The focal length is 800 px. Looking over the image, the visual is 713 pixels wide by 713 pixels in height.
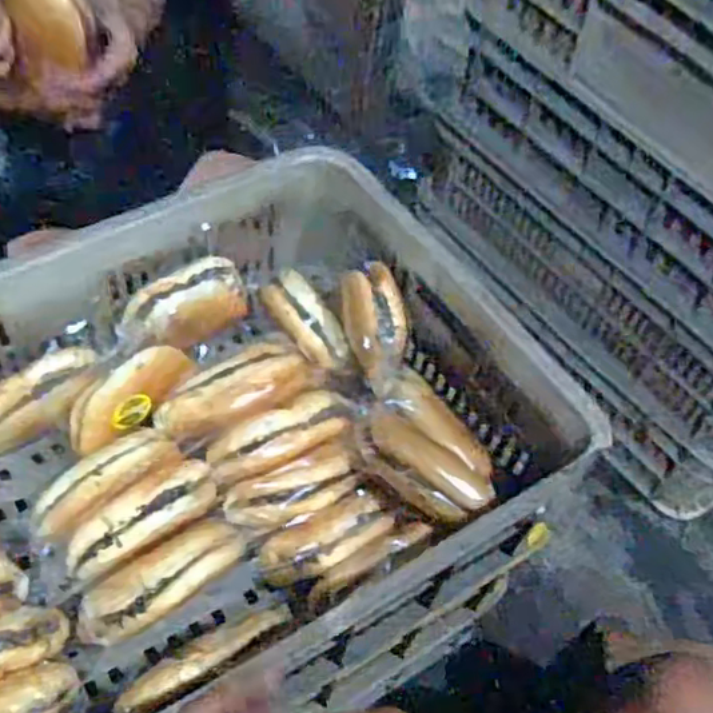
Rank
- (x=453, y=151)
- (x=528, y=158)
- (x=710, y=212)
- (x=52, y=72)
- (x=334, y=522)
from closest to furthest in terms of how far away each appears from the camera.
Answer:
(x=334, y=522) < (x=52, y=72) < (x=710, y=212) < (x=528, y=158) < (x=453, y=151)

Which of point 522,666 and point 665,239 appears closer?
point 522,666

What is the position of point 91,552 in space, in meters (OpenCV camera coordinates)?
(-0.217, 0.161, 0.624)

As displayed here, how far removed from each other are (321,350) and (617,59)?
1.426 feet

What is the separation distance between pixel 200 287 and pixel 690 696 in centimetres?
55.5

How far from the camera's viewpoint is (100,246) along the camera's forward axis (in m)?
0.75

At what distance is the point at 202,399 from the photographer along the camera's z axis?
27.27 inches

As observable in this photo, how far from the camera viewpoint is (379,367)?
2.418 feet

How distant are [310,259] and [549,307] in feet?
1.24

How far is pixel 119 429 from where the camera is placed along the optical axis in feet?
2.25

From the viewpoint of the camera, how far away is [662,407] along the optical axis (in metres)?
1.01

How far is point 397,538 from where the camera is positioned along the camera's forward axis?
0.64 m

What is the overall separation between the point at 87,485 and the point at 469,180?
719 mm

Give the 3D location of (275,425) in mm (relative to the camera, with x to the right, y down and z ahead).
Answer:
(-72, 64, 694)

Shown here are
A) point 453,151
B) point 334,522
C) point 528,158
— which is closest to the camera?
point 334,522

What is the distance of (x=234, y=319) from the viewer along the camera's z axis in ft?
2.66

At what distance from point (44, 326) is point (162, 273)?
0.12m

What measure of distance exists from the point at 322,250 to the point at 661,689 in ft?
1.73

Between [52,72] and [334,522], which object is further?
[52,72]

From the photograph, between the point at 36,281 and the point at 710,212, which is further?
the point at 710,212

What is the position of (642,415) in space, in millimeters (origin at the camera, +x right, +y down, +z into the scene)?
(359, 84, 1039)

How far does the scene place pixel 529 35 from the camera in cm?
97.8

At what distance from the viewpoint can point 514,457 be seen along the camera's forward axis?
751 mm
